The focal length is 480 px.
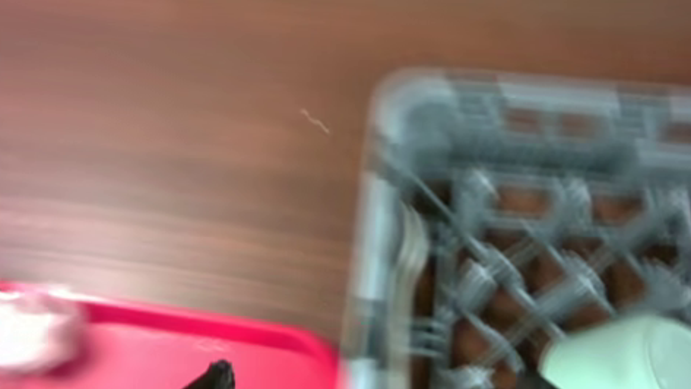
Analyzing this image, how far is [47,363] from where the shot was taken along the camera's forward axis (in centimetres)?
31.7

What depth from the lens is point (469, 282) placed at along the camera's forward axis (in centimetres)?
31.6

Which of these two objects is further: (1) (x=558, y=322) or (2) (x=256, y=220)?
(2) (x=256, y=220)

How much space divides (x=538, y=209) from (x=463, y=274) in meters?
0.078

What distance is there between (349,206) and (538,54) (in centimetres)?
22.5

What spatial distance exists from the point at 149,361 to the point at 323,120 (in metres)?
0.231

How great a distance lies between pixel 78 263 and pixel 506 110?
335 mm

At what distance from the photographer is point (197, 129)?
42.3 cm

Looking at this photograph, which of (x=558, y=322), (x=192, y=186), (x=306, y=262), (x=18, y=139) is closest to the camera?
(x=558, y=322)

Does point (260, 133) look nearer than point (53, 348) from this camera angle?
No

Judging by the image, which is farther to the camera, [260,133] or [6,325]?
[260,133]

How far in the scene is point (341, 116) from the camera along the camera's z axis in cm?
41.5

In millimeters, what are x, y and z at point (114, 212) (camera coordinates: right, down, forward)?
(-186, 15, 393)

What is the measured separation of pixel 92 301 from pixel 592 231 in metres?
0.363

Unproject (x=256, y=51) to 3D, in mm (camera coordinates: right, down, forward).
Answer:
(-83, -133, 456)

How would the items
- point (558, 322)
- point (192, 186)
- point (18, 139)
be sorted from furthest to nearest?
point (18, 139), point (192, 186), point (558, 322)

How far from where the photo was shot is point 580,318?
0.311m

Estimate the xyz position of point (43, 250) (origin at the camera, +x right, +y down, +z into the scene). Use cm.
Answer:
(-23.8, 4.5, 38.3)

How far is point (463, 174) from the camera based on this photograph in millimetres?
353

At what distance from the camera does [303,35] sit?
0.460 meters

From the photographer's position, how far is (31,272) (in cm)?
37.5

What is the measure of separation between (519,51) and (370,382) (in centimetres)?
33.6

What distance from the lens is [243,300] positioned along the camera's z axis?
350mm
